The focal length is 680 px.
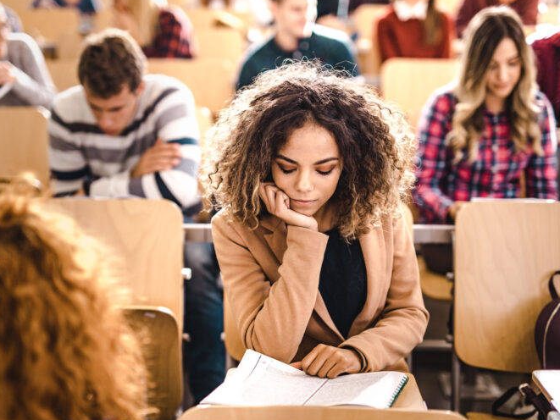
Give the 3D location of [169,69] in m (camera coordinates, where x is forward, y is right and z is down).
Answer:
(3.35, -0.55, -0.70)

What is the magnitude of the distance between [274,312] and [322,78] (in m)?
0.55

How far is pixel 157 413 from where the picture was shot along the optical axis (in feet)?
5.47

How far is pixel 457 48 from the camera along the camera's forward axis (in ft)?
13.7

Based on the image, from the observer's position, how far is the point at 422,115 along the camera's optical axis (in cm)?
253

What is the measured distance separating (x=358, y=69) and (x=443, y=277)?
1820mm

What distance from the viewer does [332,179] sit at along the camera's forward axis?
1.45m

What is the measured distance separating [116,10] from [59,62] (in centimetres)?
41

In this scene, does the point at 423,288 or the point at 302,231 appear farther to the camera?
the point at 423,288

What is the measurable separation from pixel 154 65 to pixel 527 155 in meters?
1.85

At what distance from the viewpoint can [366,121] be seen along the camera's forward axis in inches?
59.3

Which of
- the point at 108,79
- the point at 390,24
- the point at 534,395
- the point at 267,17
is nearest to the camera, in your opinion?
the point at 534,395

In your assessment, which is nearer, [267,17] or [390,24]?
[390,24]

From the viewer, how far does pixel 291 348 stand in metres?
1.41

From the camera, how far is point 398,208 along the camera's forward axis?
5.15ft

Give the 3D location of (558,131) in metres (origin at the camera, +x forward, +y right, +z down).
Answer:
(2.63, 1.07, -0.30)

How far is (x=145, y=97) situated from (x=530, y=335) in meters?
1.49

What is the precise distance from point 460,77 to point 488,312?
3.29 ft

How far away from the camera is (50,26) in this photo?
15.5 ft

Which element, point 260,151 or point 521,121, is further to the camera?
point 521,121

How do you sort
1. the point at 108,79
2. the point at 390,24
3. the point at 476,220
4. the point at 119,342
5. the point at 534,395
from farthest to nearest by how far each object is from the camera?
the point at 390,24, the point at 108,79, the point at 476,220, the point at 534,395, the point at 119,342

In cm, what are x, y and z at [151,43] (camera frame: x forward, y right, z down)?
(374, -71, -92)

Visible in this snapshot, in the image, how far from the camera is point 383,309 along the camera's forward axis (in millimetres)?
1541
